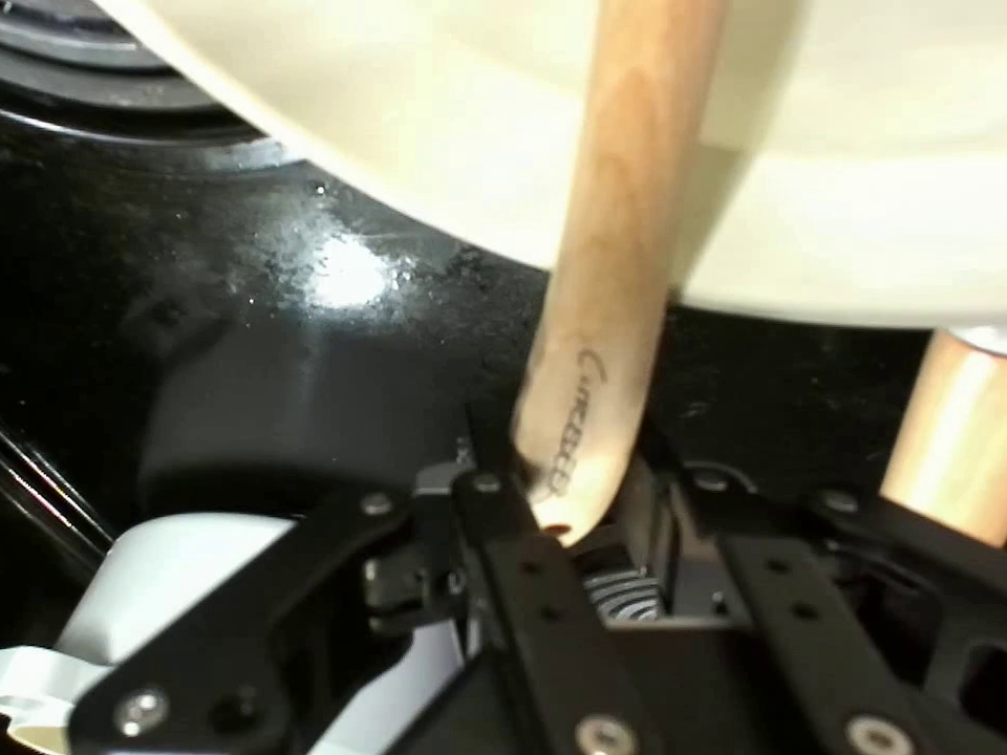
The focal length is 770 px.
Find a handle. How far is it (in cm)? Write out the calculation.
Position in the image: (590, 365)
Opposite edges: (559, 254), (668, 277)
Span in the image = sqrt((668 - 559)^2 + (277 - 254)^2) = 111 px
Real span: about 1.9 cm
Distance from the camera = focal length * real span / span in the image = 770 * 1.9 / 111 = 13.2 cm
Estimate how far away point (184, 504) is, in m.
0.43
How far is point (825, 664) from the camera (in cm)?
7.8
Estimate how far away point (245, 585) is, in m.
0.10
